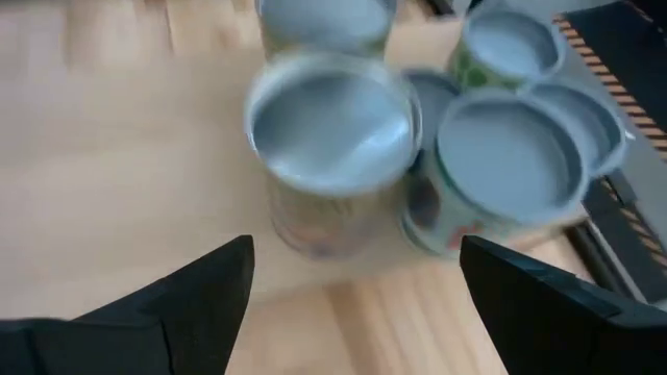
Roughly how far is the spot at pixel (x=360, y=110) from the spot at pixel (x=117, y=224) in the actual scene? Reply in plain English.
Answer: About 17.1 centimetres apart.
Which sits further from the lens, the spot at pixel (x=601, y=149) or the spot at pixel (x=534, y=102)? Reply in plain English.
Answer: Probably the spot at pixel (x=601, y=149).
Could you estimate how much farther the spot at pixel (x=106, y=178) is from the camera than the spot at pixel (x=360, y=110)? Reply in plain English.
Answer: Estimated 8.5 centimetres.
